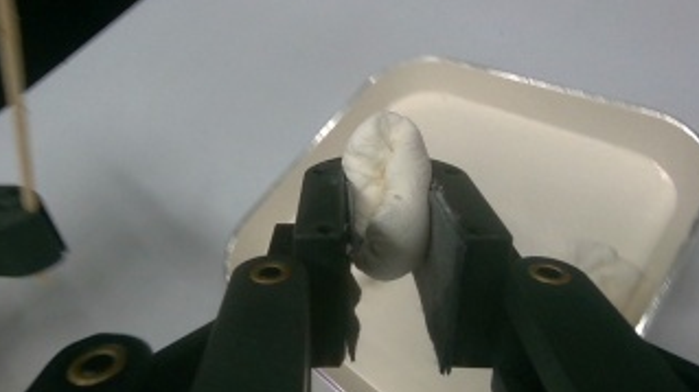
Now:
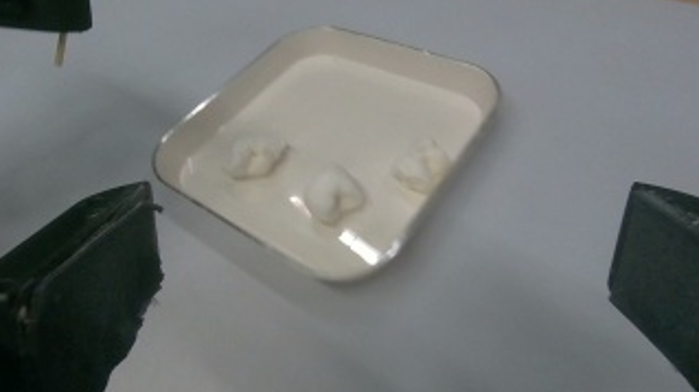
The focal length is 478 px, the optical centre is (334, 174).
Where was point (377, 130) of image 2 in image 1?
[517, 212]
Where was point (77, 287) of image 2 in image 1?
on the gripper
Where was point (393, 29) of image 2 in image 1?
[519, 47]
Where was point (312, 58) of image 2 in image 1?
[413, 97]
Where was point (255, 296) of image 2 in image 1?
out of view
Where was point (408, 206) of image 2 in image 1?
hidden
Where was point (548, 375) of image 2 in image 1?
out of view
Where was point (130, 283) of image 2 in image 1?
on the gripper
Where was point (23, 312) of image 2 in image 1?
on the gripper
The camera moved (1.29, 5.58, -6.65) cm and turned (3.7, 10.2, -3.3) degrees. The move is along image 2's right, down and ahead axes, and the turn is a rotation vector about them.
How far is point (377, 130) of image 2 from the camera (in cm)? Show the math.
Match in image 1: (517, 212)
Lens distortion: small
Corrected for the turn = (517, 212) rotated by (-3.7, -10.2, 3.3) degrees = (423, 248)
Disparity in y = 248 − 130 = 118 px
Pixels from centre = 248 − 174 = 74 px
Depth = (focal length × move down − pixels from centre × move ahead) / disparity = (478 × 5.58 − 74 × (-6.65)) / 118 = (2667.24 − (-492.1)) / 118 = 3159.34 / 118 = 26.8 cm
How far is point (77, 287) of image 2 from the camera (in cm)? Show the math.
Match in image 1: it moves with the camera, so can't triangulate
Depth by eye ≈ 6.4 cm
